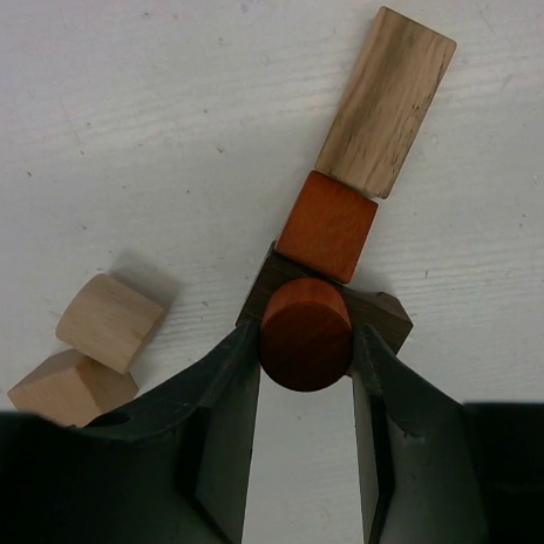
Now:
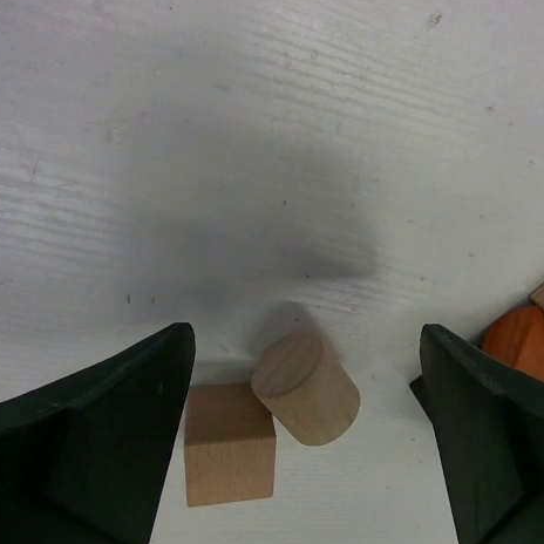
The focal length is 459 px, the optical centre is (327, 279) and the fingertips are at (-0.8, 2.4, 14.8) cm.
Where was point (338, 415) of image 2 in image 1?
[122, 333]
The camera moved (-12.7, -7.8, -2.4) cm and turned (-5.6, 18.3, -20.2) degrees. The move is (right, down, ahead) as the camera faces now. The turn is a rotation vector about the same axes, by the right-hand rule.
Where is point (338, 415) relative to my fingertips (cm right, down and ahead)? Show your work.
In image 1: (122, 333)
Lens distortion: small
With the camera's turn undone = (122, 333) rotated by (5.6, -18.3, 20.2) degrees = (-88, 174)
Disparity in x = -88 − 338 = -426 px
Pixels from centre = -88 − 327 = -415 px
Depth = (focal length × move right − pixels from centre × move ahead) ÷ disparity = (459 × (-12.7) − (-415) × (-2.4)) ÷ (-426) = (-5829.3 − 996) ÷ (-426) = -6825.3 ÷ (-426) = 16.0 cm
Right of the camera = (x − centre x) × depth ÷ focal length = (338 − 327) × 16.0 ÷ 459 = 0.4 cm
Down from the camera = (y − centre y) × depth ÷ focal length = (415 − 279) × 16.0 ÷ 459 = 4.7 cm
Offset = (right, down, depth) − fingertips = (0.4, 4.7, 16.0) − (-0.8, 2.4, 14.8) = (1.2, 2.3, 1.2) cm
Between the fingers? no
